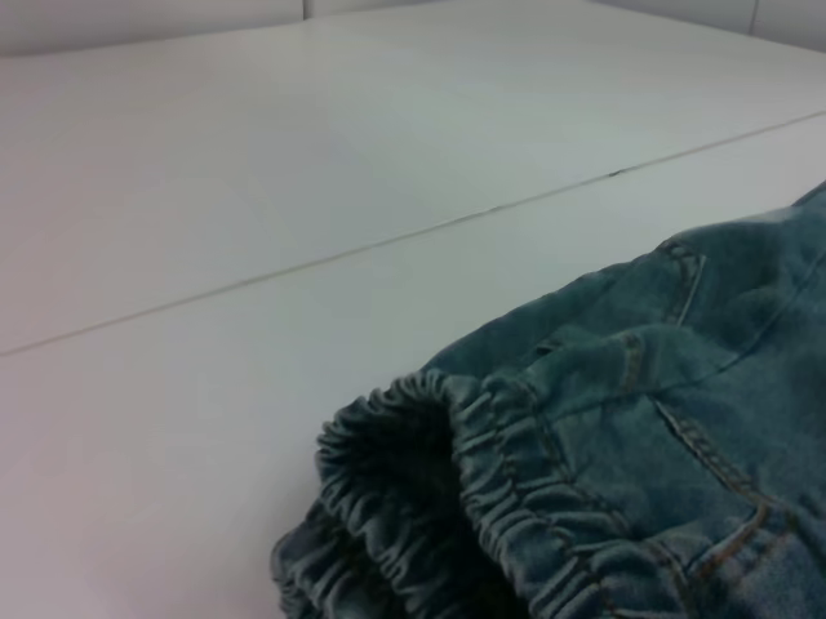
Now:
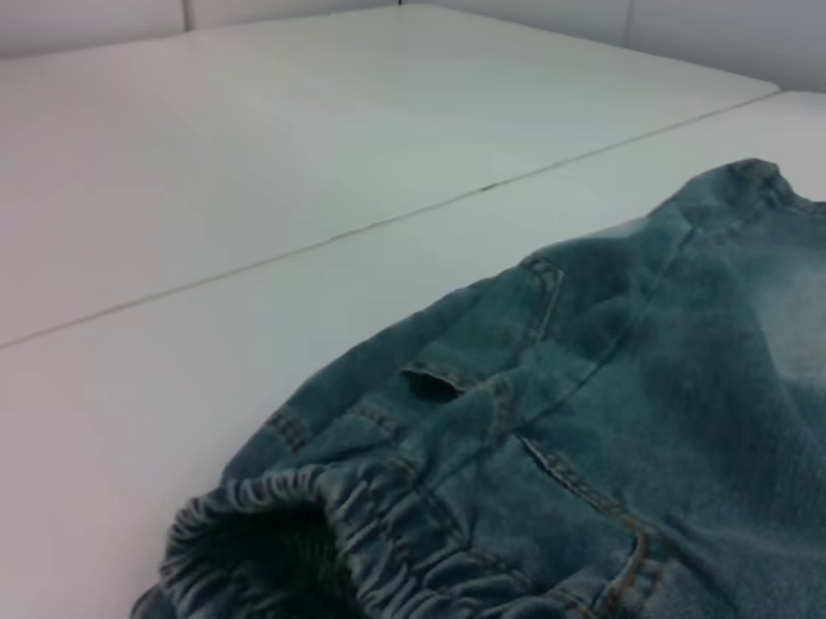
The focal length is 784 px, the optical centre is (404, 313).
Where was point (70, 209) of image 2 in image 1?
[202, 184]
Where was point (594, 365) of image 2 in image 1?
[736, 355]
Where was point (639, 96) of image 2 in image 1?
[771, 86]
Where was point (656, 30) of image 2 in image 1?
[786, 20]
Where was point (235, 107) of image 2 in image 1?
[354, 92]
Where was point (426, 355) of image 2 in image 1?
[560, 335]
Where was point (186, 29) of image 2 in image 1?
[304, 17]
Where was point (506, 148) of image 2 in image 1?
[630, 136]
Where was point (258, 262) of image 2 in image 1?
[383, 240]
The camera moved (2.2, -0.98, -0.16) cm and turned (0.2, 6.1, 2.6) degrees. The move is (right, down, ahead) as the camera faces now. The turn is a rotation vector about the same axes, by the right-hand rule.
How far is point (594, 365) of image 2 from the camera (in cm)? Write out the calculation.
Match in image 1: (736, 355)
Lens distortion: small
With the camera's turn undone = (736, 355) rotated by (-0.2, -6.1, -2.6) degrees = (643, 343)
Disparity in x = 643 − 594 = 49 px
Pixels from centre = 643 − 404 = 239 px
Depth = (focal length × move right − pixels from centre × move ahead) ÷ disparity = (784 × 2.2 − 239 × (-0.16)) ÷ 49 = (1724.8 − (-38.24)) ÷ 49 = 1763.04 ÷ 49 = 36.0 cm
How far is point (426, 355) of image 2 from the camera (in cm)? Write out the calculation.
Match in image 1: (560, 335)
Lens distortion: small
With the camera's turn undone = (560, 335) rotated by (-0.2, -6.1, -2.6) degrees = (476, 332)
Disparity in x = 476 − 426 = 50 px
Pixels from centre = 476 − 404 = 72 px
Depth = (focal length × move right − pixels from centre × move ahead) ÷ disparity = (784 × 2.2 − 72 × (-0.16)) ÷ 50 = (1724.8 − (-11.52)) ÷ 50 = 1736.32 ÷ 50 = 34.7 cm
